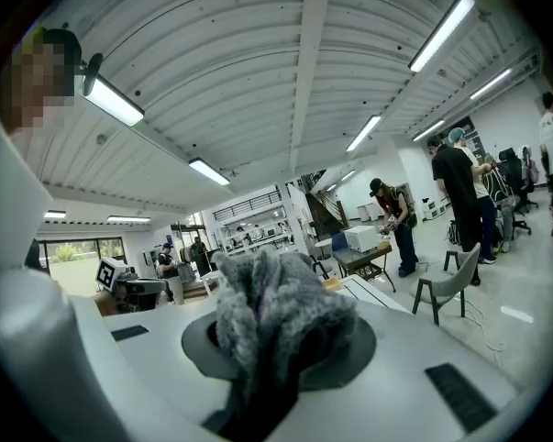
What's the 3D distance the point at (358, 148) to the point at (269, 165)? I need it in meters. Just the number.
3.11
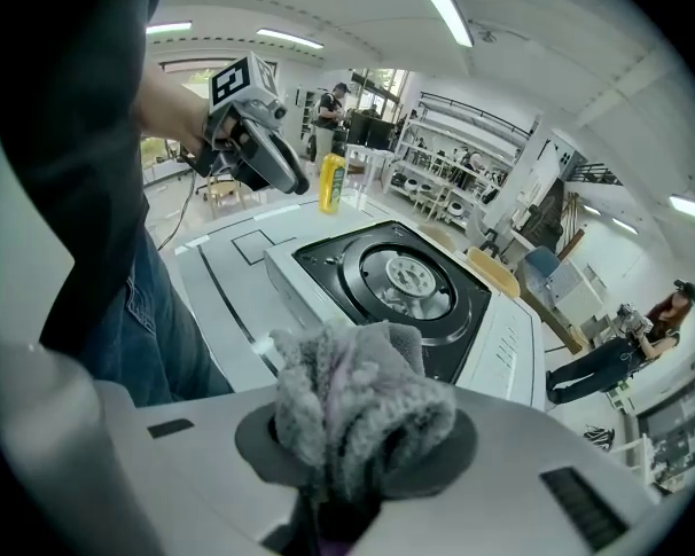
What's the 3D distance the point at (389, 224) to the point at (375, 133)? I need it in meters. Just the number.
2.94
